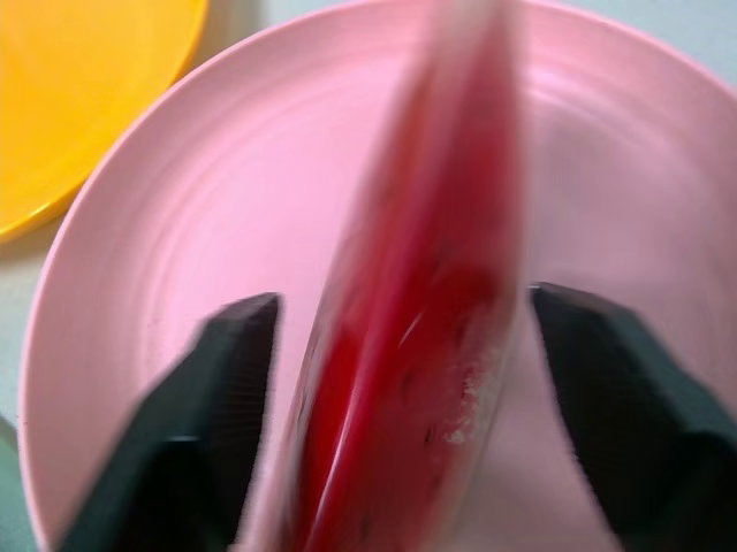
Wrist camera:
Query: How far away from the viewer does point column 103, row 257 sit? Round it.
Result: 14 cm
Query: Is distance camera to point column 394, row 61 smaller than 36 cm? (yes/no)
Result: yes
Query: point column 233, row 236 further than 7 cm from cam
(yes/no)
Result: yes
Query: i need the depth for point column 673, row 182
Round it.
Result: 13 cm
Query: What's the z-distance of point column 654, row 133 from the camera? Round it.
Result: 14 cm
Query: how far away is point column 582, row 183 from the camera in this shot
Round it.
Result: 14 cm
